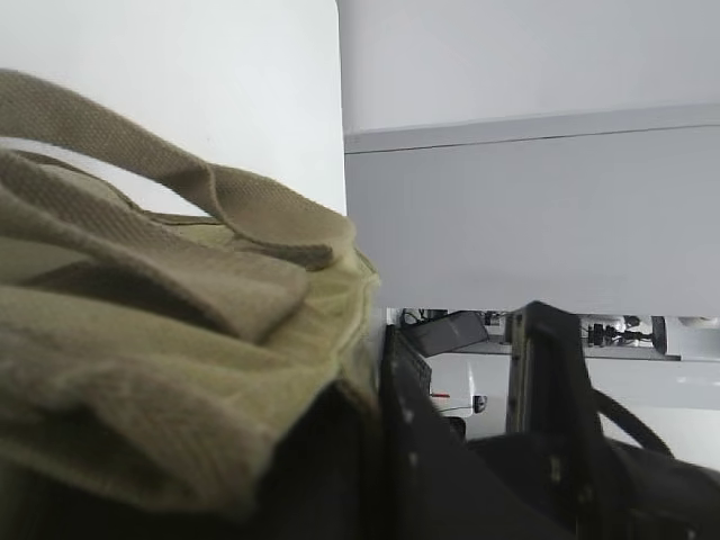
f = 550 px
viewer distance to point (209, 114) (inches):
16.8
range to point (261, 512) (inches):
2.6
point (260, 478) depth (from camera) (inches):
2.9
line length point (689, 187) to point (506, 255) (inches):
12.4
